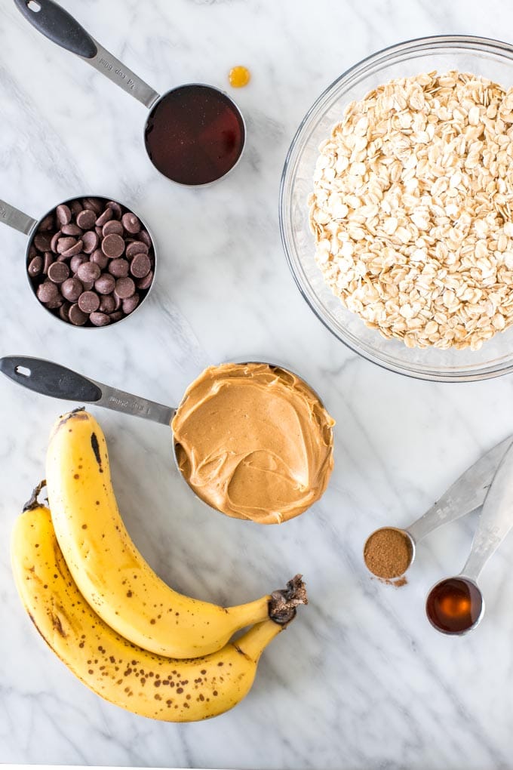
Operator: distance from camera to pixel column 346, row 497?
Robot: ~551 mm
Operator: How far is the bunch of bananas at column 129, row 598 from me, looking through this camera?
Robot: ~513 mm
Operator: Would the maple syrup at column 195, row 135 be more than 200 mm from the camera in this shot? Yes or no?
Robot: yes
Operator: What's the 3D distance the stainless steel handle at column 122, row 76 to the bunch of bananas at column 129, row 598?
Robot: ~257 mm
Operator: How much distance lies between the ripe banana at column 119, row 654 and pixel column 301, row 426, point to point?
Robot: ~144 mm
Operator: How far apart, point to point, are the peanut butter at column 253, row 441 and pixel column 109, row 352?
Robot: ~95 mm
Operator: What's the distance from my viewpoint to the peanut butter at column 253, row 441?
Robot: ~518 mm
